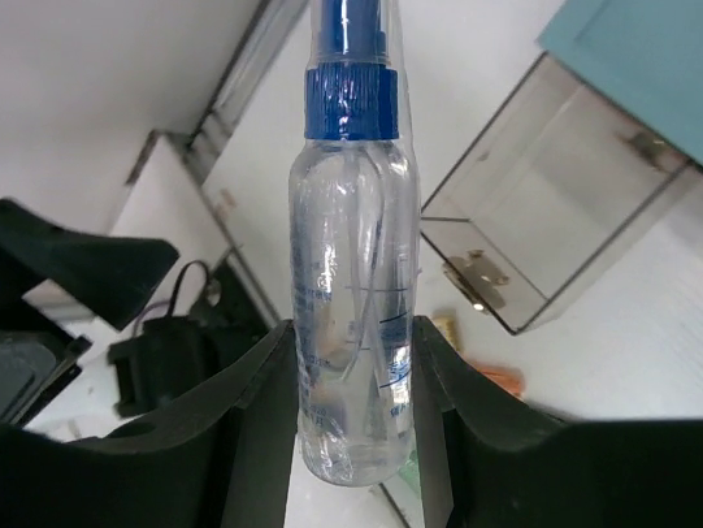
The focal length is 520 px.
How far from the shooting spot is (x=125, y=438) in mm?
67

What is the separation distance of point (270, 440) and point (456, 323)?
0.316 metres

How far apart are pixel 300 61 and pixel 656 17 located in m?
0.370

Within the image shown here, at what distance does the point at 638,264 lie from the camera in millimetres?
317

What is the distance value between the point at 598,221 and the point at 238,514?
317 millimetres

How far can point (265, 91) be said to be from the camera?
530 mm

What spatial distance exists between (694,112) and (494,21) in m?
0.233

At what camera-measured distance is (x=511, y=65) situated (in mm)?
364

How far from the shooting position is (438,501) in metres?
0.087

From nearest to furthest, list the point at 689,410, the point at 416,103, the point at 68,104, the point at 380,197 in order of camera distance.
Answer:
the point at 380,197
the point at 689,410
the point at 416,103
the point at 68,104

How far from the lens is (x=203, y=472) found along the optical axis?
0.210ft

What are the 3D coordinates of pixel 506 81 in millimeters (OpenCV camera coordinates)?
(113, -133, 368)

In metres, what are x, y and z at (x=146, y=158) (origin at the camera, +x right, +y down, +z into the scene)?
(-0.266, -0.138, 0.677)

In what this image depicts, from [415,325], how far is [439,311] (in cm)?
28.2

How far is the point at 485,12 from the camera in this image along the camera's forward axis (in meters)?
0.375

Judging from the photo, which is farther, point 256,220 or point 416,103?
point 256,220

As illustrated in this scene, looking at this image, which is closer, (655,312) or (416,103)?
(655,312)

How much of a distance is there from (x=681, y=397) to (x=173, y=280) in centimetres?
53.9

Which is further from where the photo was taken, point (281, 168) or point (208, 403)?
point (281, 168)

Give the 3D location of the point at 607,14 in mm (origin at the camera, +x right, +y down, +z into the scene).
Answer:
(99, -96, 191)

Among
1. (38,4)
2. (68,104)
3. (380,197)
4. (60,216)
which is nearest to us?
(380,197)

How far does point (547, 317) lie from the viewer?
35.6cm

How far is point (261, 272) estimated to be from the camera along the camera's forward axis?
0.544 meters
